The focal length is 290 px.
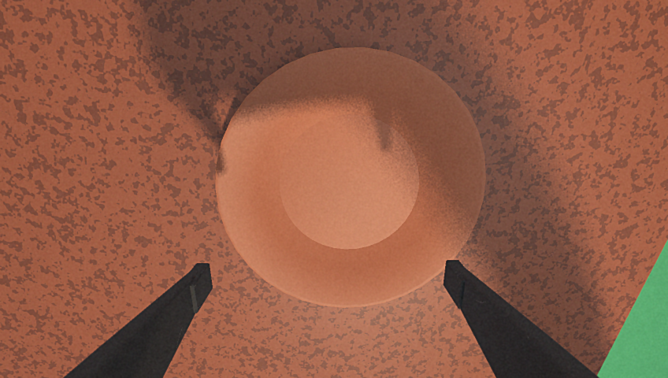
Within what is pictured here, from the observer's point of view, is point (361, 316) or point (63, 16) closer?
point (63, 16)

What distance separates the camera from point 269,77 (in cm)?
18.7

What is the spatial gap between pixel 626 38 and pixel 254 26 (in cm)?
26.4

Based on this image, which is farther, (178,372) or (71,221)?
(178,372)

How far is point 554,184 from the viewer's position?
0.24 meters

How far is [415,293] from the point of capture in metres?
0.27

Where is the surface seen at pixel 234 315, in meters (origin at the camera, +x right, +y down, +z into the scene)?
(-0.090, 0.114, 0.266)

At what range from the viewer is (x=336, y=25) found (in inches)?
7.95

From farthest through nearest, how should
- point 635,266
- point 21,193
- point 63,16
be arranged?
point 635,266
point 21,193
point 63,16

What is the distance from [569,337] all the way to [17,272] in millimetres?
502

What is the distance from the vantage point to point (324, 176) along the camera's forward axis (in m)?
0.23

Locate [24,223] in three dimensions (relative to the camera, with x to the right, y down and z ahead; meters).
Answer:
(-0.247, 0.027, 0.234)

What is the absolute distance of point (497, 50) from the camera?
21.0cm

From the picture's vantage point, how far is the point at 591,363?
0.978 ft

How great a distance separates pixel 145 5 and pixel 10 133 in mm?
139

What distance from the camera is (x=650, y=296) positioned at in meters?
1.11

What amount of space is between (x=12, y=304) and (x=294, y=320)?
244 mm
